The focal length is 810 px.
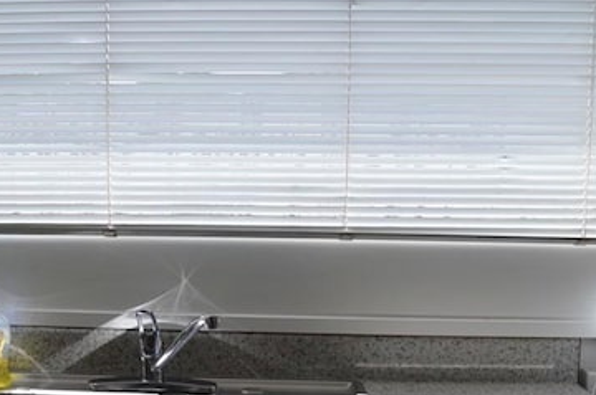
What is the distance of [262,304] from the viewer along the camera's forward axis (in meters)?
1.87

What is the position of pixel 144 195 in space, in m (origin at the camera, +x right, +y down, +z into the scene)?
(-0.35, 0.00, 1.85)

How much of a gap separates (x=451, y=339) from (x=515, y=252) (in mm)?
250

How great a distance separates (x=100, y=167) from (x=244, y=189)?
0.34 m

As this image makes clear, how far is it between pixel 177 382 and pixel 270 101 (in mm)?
667

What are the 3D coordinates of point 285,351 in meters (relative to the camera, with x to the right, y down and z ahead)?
(-0.03, 0.35, 1.85)

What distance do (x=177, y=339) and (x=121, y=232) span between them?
11.4 inches

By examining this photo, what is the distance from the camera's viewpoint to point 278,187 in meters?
1.86

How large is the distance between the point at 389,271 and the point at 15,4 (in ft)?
3.49

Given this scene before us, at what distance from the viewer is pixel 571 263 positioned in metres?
1.91

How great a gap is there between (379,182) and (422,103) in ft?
0.66

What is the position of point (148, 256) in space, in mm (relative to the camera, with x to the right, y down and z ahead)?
(-351, 139, 1868)

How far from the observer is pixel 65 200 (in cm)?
185

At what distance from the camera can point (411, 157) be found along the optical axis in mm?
1873

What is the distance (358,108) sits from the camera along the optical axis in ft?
6.10

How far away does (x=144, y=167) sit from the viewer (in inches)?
73.0

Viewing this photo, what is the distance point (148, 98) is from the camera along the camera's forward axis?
1.85 m

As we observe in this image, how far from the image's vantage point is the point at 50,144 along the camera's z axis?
1853 mm
